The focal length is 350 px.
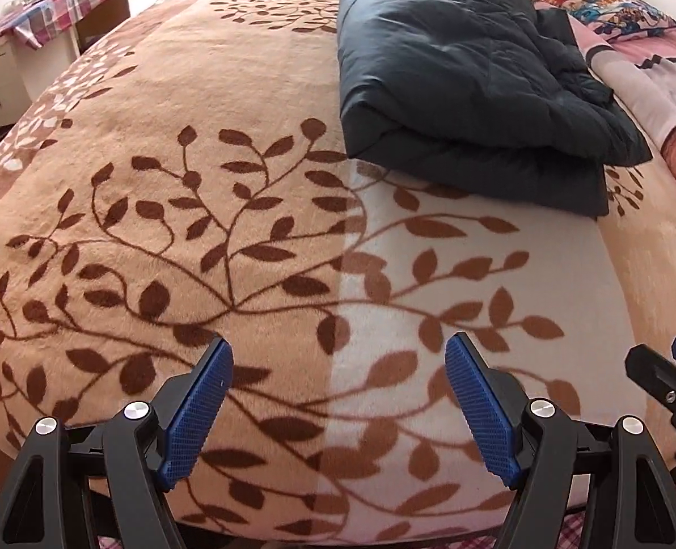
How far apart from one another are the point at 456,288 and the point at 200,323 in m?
0.154

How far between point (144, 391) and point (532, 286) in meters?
0.253

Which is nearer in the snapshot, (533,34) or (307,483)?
(307,483)

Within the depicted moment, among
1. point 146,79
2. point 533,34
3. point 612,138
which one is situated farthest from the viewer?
point 146,79

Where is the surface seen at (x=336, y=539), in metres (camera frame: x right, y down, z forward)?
(-0.001, 0.155, 0.158)

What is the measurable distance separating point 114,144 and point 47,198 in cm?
7.8

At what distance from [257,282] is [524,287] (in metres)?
0.177

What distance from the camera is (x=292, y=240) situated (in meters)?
0.215

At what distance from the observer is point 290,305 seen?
190 millimetres

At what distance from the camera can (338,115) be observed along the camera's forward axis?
11.27 inches

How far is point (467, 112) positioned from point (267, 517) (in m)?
0.266

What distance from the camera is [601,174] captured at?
0.237 meters

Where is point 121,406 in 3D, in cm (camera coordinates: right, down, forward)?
(-11.6, 7.3, 15.0)

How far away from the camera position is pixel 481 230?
238 mm

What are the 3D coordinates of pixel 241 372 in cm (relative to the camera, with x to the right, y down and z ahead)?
(-4.9, 5.1, 16.9)

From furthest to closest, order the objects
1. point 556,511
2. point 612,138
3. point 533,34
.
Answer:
point 533,34 → point 612,138 → point 556,511

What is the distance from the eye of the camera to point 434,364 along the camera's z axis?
182 millimetres

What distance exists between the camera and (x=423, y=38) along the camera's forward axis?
195mm

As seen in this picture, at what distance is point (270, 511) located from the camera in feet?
0.501

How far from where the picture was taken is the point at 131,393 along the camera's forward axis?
0.504 feet

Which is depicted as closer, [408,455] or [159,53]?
[408,455]

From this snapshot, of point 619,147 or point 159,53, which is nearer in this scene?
point 619,147

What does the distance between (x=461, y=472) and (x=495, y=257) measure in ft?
0.475
